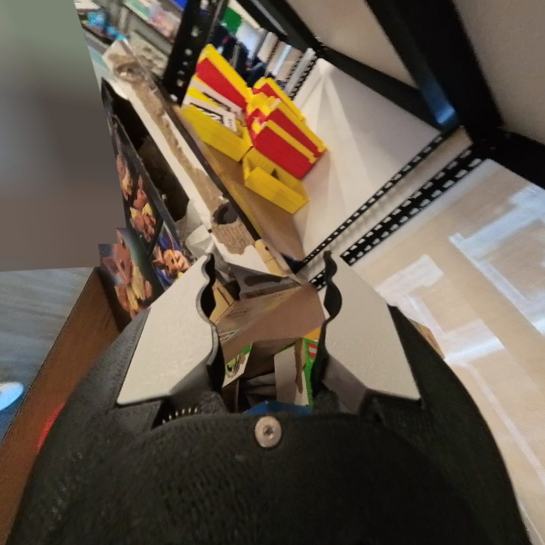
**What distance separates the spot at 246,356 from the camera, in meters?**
Looks like 0.264 meters.

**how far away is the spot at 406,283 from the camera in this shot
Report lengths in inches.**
Its depth is about 22.5 inches.

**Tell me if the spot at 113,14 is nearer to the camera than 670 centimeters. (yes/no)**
yes

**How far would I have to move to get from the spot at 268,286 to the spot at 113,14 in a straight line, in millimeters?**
I get 6199 millimeters.

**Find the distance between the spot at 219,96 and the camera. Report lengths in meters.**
Approximately 1.214 meters.

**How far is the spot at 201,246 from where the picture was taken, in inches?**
About 6.2 inches from the camera.

